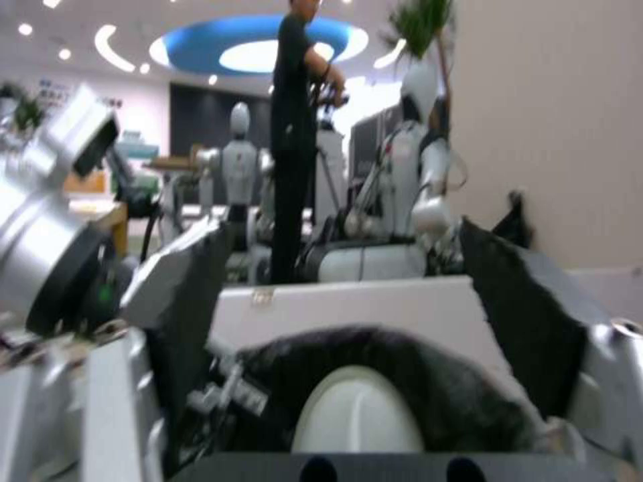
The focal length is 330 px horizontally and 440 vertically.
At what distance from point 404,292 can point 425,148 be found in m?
0.730

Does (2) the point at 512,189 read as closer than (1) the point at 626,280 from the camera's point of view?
No

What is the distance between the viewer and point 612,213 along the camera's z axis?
1396 mm

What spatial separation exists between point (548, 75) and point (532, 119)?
167 millimetres

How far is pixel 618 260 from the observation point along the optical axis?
1370 mm

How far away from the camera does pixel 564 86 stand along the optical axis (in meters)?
1.560

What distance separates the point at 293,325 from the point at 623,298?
48.57 inches

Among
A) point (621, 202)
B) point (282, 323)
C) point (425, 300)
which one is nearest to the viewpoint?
point (282, 323)

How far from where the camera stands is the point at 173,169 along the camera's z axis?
2522mm

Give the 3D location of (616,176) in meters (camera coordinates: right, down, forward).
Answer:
(1.257, -0.205, 1.383)

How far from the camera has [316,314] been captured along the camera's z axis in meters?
0.735

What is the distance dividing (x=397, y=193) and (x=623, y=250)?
954mm

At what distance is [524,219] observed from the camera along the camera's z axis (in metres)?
1.743

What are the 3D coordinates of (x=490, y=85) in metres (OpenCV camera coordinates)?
(1.005, -0.696, 1.934)

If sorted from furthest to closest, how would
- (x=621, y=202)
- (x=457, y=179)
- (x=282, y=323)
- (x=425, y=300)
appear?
(x=457, y=179) > (x=621, y=202) > (x=425, y=300) > (x=282, y=323)

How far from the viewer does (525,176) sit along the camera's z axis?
1749 millimetres

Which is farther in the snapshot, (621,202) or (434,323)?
(621,202)

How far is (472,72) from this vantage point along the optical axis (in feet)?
6.733

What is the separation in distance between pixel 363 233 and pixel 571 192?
1001 mm

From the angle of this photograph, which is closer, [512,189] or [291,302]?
[291,302]

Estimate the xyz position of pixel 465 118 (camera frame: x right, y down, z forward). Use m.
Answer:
(0.936, -0.600, 2.115)

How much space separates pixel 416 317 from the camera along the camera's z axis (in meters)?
0.837

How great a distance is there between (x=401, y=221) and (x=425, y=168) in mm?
215
